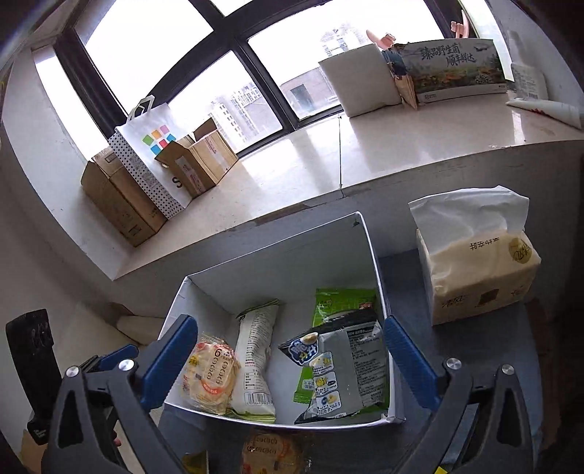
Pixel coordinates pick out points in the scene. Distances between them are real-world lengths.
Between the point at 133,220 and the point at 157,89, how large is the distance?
1.900 ft

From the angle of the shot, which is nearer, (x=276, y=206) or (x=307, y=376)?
(x=307, y=376)

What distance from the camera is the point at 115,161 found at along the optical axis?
57.6cm

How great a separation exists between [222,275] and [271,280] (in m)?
0.076

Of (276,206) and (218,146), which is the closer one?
(276,206)

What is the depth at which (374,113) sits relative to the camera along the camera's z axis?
451 millimetres

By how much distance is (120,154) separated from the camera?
558mm

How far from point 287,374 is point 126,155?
2.610ft

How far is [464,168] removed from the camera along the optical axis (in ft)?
0.654

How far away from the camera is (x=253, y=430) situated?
8.63 inches

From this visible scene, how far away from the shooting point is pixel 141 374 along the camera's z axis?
0.190 feet

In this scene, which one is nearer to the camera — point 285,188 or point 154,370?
point 154,370

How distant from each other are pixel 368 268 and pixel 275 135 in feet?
2.267

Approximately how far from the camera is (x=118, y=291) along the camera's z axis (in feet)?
2.548

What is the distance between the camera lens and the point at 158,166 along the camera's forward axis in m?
0.642

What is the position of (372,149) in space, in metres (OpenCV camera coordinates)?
(0.134, -0.165, 0.313)

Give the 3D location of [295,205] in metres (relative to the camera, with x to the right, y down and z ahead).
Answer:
(0.010, -0.065, 0.307)
